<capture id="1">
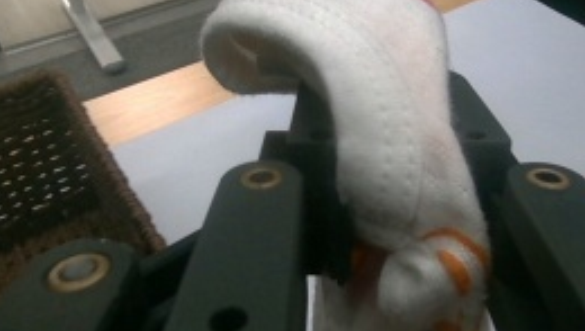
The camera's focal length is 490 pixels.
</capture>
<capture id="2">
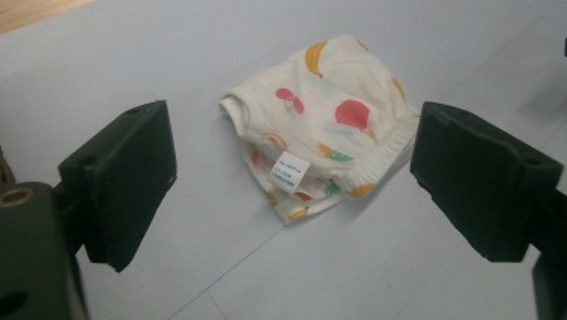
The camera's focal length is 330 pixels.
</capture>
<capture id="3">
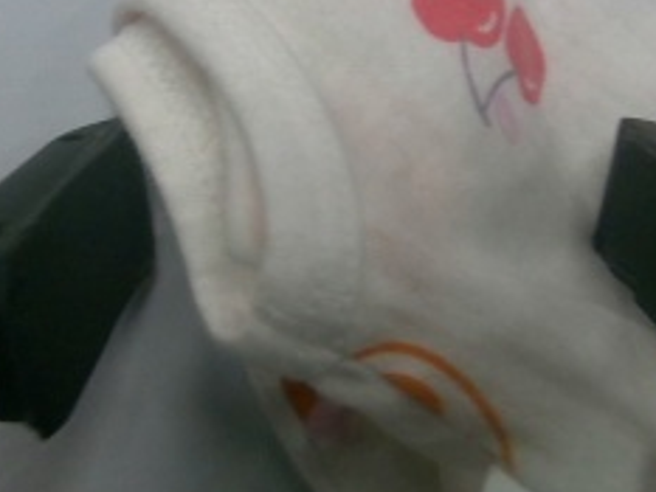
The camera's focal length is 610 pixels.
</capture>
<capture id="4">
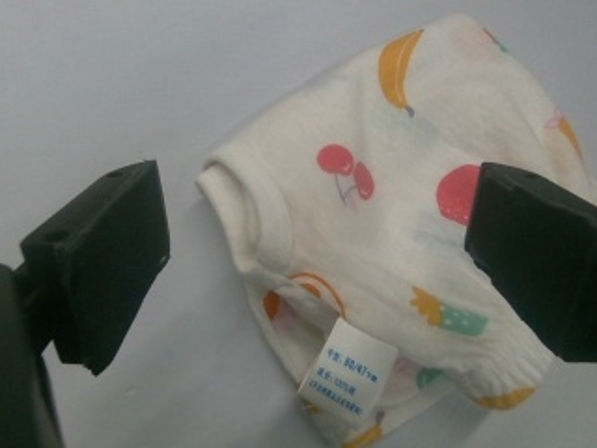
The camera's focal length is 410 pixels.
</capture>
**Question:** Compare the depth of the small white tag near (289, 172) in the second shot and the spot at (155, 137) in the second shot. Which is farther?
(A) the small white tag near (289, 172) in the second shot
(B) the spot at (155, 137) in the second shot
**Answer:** (A)

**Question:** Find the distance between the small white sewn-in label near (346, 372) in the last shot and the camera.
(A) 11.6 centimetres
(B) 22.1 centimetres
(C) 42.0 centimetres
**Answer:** (A)

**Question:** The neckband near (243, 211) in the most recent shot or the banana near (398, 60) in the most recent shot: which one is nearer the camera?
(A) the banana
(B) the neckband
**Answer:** (B)

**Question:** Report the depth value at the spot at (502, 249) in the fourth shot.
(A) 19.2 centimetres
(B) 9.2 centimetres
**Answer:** (B)

